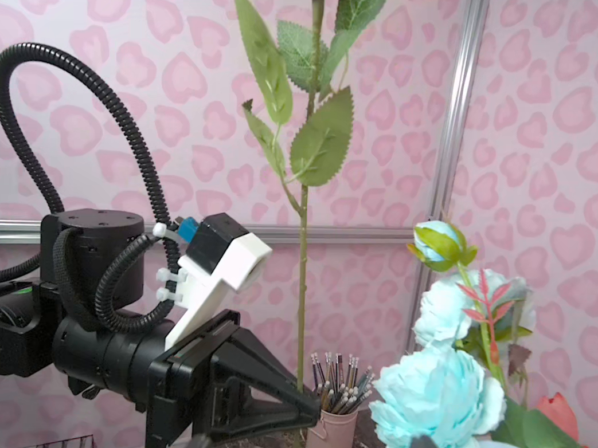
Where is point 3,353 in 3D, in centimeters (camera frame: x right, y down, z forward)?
(-21.9, 9.0, 28.6)

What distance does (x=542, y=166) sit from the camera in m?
0.698

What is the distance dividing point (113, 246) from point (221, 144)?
1.525 ft

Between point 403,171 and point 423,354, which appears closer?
point 423,354

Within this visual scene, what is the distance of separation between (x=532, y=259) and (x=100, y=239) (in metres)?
0.726

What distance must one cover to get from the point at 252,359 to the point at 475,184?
0.720 m

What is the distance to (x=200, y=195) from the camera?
71.5cm

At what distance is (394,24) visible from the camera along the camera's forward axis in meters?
0.778

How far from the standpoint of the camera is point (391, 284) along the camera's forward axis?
93.0cm

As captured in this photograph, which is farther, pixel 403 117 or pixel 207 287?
pixel 403 117

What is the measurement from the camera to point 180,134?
2.232 ft

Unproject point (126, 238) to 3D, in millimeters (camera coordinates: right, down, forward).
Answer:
(-122, 10, 275)

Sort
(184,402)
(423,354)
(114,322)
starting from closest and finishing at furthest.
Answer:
(423,354), (184,402), (114,322)

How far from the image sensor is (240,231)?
254 millimetres

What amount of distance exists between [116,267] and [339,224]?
61.3 centimetres

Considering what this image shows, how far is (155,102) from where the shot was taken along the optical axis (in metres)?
0.655

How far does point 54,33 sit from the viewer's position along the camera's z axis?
1.920 ft

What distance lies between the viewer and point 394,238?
861mm

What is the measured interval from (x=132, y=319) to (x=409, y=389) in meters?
0.195

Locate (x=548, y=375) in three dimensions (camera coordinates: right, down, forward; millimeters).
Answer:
(449, 255, 672)

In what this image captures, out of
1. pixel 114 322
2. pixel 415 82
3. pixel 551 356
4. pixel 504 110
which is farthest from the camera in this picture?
pixel 415 82

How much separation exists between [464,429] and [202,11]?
0.675 meters
